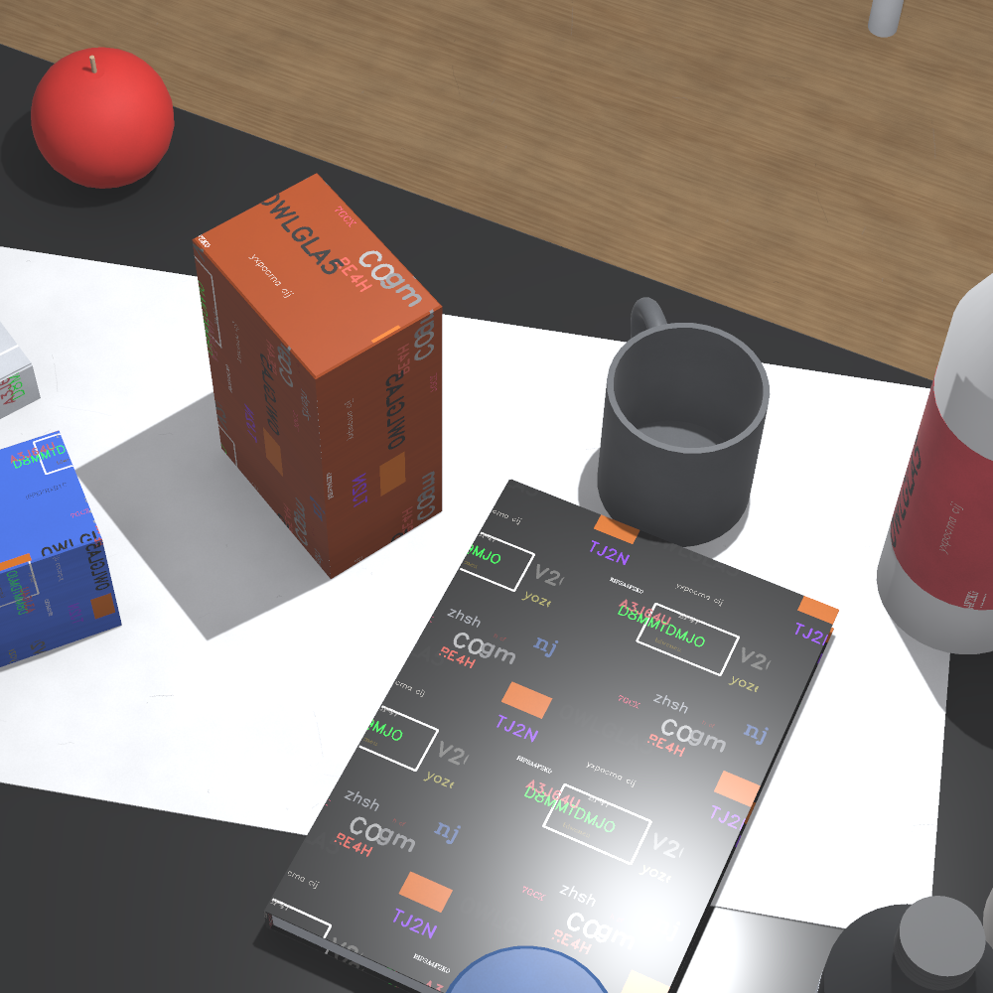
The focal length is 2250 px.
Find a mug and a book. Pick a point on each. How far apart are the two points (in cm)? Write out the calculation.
Mug: pixel (683, 409), depth ~ 109.9 cm
Book: pixel (557, 758), depth ~ 98.7 cm
Difference across the image ~ 17.0 cm
Depth difference = 109.9 - 98.7 = 11.2 cm
Straight-line distance = sqrt(difference across the image**2 + depth difference**2) = sqrt(17.0**2 + 11.2**2) = 20.4 cm
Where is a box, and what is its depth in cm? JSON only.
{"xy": [324, 371], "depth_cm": 92.8}
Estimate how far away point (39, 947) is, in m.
0.953
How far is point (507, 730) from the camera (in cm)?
99.4
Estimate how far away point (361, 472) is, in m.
1.004
